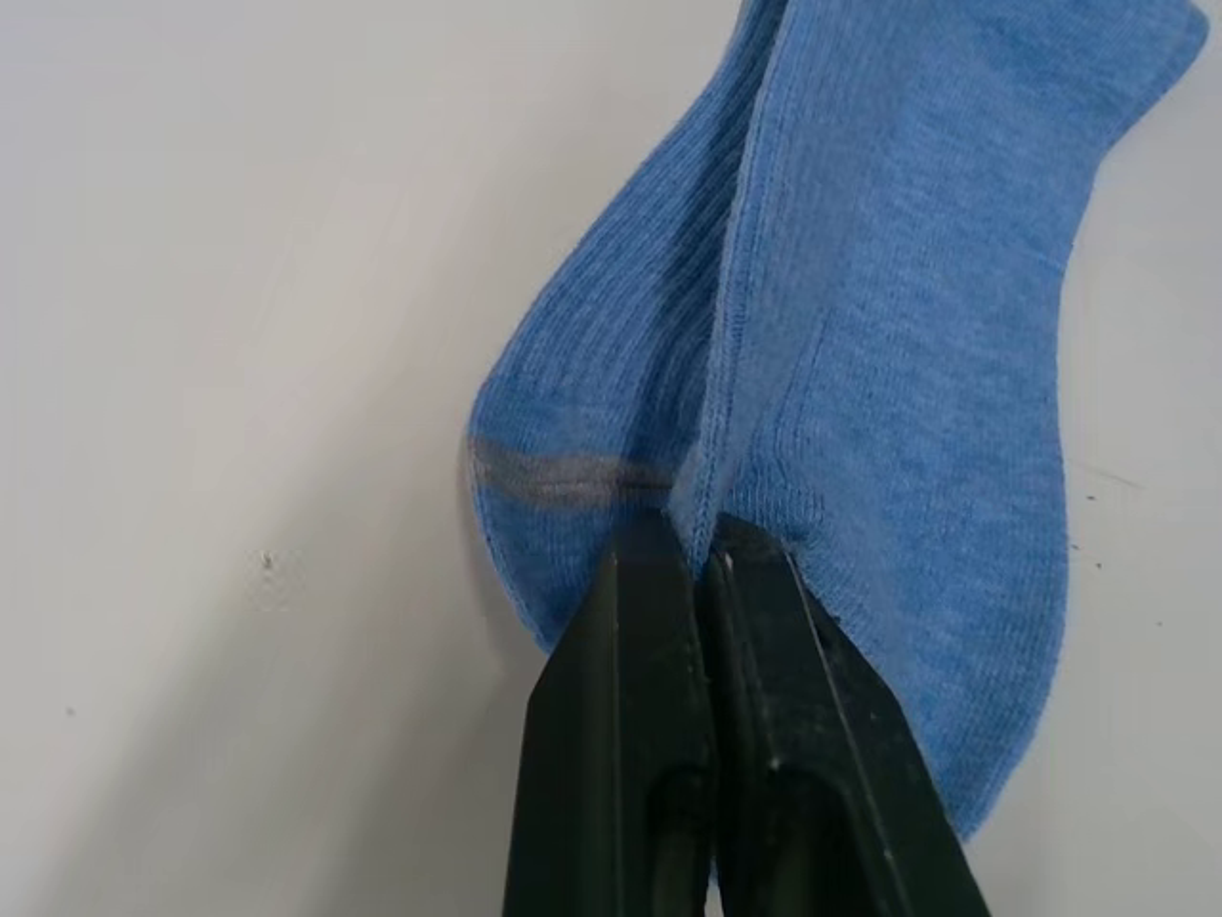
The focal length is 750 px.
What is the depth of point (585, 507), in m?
0.104
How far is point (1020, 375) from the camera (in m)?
0.124
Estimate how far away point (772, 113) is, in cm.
11.4
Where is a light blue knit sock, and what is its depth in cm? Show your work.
Pixel: (837, 377)
Edges: (549, 290), (1054, 411)
Size in the image = sqrt((1054 - 549)**2 + (411 - 290)**2) = 519 px
Actual size ~ 8.5 cm
Distance from the camera = focal length * actual size / size in the image = 750 * 8.5 / 519 = 12.3 cm
